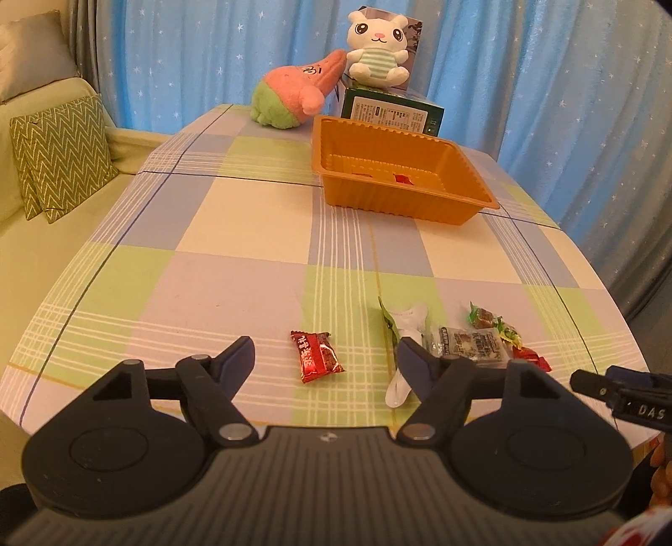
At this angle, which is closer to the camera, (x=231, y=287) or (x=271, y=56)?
(x=231, y=287)

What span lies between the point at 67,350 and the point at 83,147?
103.9 centimetres

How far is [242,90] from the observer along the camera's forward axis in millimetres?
920

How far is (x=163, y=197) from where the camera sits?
0.387 m

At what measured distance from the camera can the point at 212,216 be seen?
0.372 meters

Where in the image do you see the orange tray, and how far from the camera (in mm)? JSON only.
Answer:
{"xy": [399, 210], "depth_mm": 432}

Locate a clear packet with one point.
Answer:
(468, 343)

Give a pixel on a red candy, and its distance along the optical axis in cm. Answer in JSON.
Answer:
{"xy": [318, 356], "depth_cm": 23.9}

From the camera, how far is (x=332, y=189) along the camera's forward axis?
404 millimetres

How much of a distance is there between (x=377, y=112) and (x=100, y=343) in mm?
583

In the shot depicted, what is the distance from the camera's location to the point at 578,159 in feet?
2.490

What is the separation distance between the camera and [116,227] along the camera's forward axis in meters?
0.327

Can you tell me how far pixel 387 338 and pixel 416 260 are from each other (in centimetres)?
13.0

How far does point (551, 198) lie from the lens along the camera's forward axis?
0.866 m

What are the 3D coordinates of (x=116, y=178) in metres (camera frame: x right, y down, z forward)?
(-0.842, -0.346, 1.014)

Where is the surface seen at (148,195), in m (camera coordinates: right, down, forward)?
(-0.254, -0.099, 0.385)

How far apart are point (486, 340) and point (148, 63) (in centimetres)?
140.2

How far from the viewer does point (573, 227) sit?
94.0cm

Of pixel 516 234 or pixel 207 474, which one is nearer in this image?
pixel 207 474

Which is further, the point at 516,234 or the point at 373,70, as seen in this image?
the point at 373,70

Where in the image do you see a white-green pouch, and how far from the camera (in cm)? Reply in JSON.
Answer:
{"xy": [411, 319], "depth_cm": 27.4}
